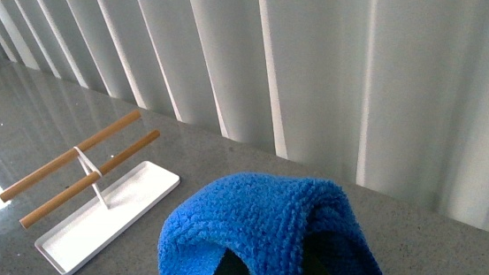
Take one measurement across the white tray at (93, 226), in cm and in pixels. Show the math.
Physical size: about 25.3 cm
Edge pixels: (50, 261), (160, 167)
Size in pixels = sqrt((160 - 50)^2 + (261 - 167)^2) = 145 px
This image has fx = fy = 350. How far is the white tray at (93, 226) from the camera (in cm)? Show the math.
Distance from the camera = focal length * physical size / size in pixels = 350 * 25.3 / 145 = 61.1 cm
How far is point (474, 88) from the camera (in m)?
0.416
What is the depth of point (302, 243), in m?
0.080
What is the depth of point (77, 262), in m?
0.548
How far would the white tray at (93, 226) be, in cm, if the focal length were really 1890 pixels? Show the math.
Distance from the camera = focal length * physical size / size in pixels = 1890 * 25.3 / 145 = 329.8 cm
